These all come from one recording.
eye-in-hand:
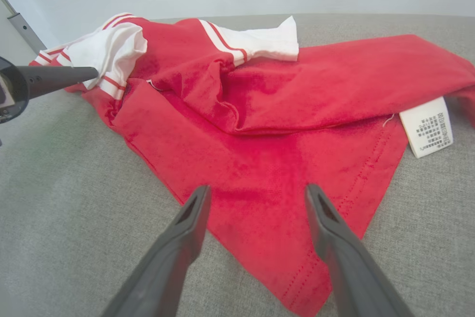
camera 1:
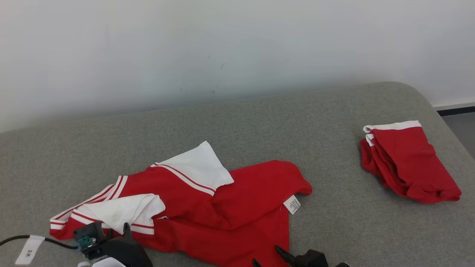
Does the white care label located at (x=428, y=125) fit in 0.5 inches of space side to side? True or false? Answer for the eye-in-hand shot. false
